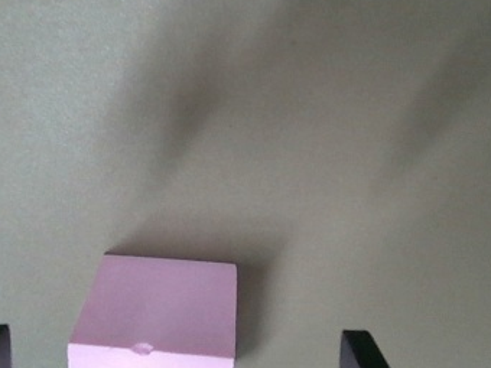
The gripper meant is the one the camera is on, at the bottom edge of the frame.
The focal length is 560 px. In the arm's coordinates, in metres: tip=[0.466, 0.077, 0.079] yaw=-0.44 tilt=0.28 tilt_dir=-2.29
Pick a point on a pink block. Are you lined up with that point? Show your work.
Pink block: at (153, 338)
Going straight down, the gripper lands at: (202, 220)
Error right in the image ≈ -0.014 m
Error up in the image ≈ -0.024 m
Image right, in the arm's axes = (cos(yaw), sin(yaw)) = (cos(-0.44), sin(-0.44)) = (0.905, -0.426)
Image up, in the arm's axes = (-sin(yaw), cos(yaw)) = (0.426, 0.905)
Move = error right · image right + error up · image up = -0.014 · (0.905, -0.426) + (-0.024) · (0.426, 0.905) = (-0.023, -0.016) m
New position = tip + move = (0.466, 0.077) + (-0.023, -0.016) = (0.443, 0.061) m
Distance to move = √((-0.023)² + (-0.016)²) = 0.028 m
Lined up (within 0.02 m)? 0.028 ≥ 0.02, so no
